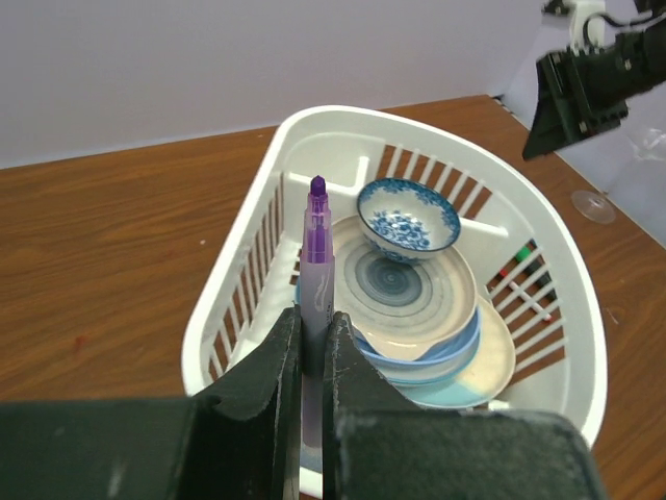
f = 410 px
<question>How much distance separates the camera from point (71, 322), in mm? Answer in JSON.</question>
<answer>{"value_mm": 426}</answer>
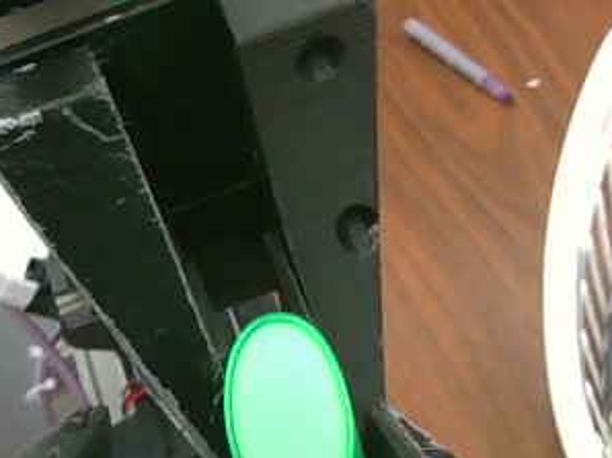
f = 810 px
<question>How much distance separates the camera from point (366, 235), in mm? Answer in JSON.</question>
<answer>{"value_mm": 148}</answer>
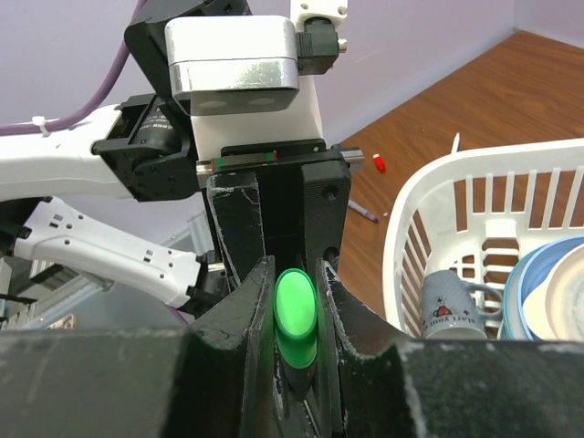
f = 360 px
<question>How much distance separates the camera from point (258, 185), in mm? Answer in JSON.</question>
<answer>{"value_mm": 164}</answer>
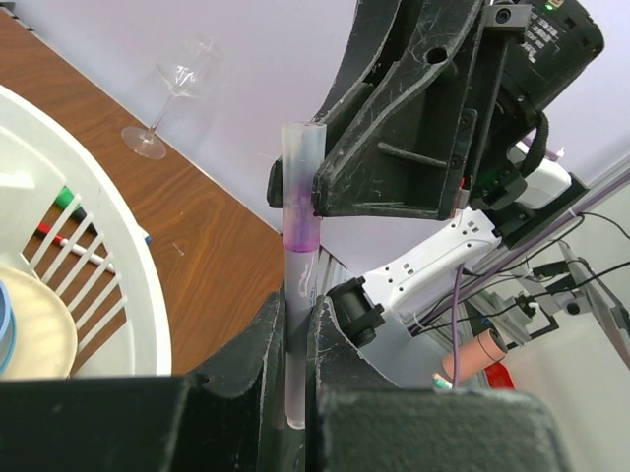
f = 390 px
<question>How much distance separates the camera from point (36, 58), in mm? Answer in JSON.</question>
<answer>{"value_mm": 641}</answer>
